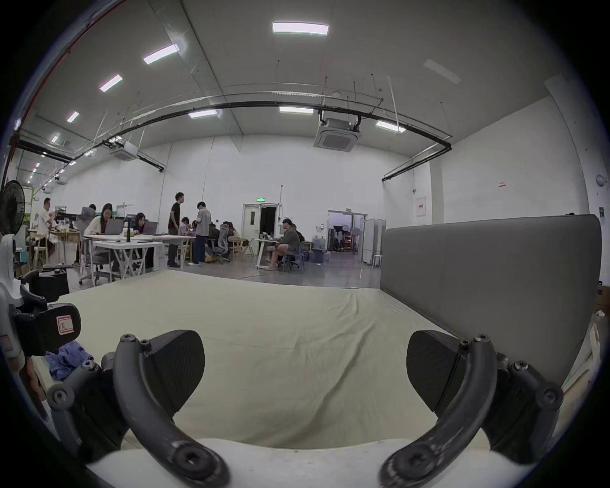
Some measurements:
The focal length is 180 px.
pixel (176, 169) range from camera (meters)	6.597
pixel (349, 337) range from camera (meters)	0.640
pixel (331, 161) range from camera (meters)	7.199
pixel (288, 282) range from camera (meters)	3.588
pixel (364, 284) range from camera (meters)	3.867
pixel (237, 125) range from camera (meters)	5.912
